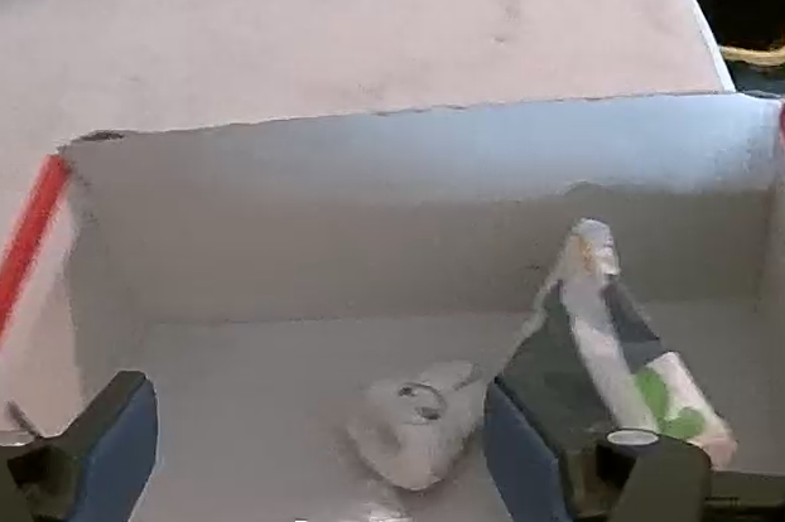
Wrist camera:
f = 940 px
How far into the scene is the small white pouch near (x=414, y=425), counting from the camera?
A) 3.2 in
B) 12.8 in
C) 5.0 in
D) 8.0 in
B) 12.8 in
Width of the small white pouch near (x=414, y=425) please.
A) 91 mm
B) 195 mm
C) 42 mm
C) 42 mm
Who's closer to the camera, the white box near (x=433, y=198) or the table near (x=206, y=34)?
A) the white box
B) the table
A) the white box
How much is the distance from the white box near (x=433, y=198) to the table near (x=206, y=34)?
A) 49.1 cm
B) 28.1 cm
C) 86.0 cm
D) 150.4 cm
B) 28.1 cm
